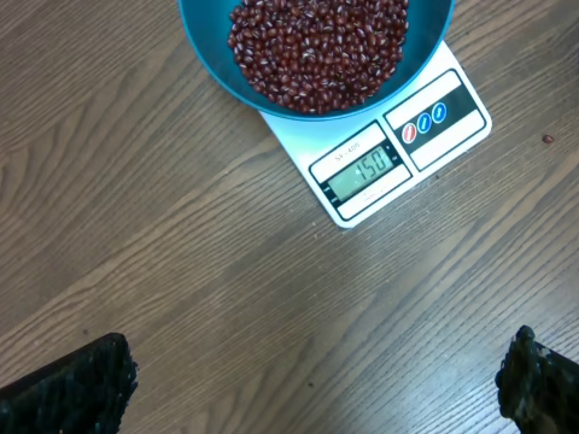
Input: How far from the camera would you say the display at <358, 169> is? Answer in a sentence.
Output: The camera is 31.8 centimeters from the display at <358, 169>.
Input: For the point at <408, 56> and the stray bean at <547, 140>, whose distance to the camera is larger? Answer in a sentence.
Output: The stray bean at <547, 140> is farther.
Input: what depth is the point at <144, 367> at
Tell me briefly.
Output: 36.6 centimeters or so.
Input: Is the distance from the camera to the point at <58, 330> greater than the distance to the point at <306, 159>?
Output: yes
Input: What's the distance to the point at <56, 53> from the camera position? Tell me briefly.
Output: Roughly 36.4 centimeters from the viewpoint.
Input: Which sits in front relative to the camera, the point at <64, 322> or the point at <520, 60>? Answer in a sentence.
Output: The closer one is the point at <520, 60>.
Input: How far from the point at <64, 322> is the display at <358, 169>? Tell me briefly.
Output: Approximately 29.9 centimeters.
